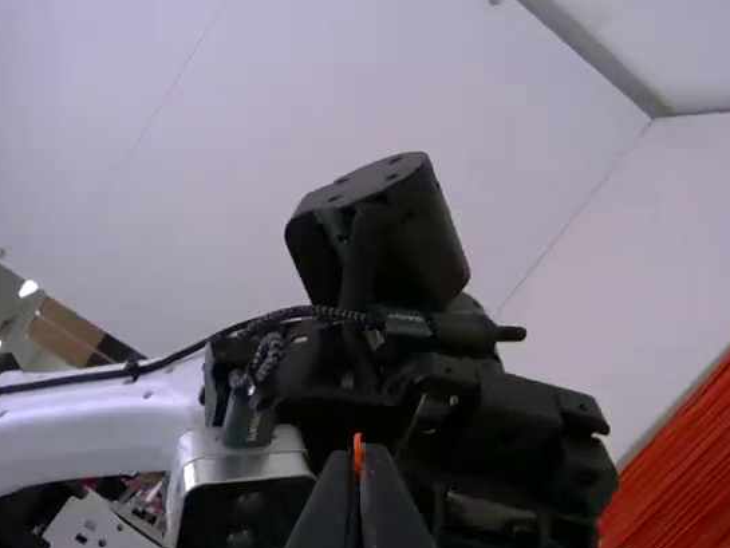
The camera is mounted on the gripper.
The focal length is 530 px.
which farther the point at (462, 193) or the point at (694, 398)	The point at (462, 193).
the point at (560, 244) camera distance	810 mm.
the point at (667, 217) z distance from camera	628 mm.
